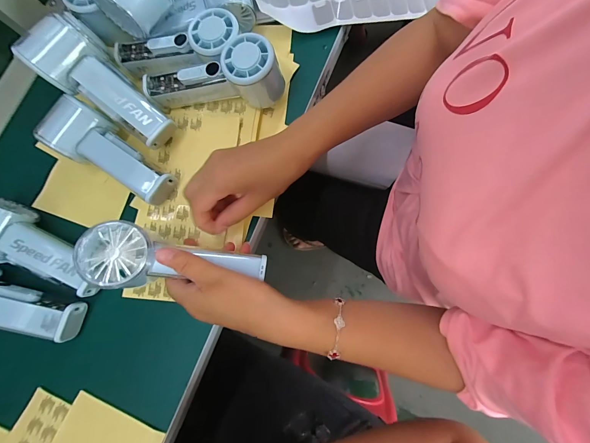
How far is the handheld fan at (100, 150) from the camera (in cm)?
32.1
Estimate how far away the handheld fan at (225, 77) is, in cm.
33.5
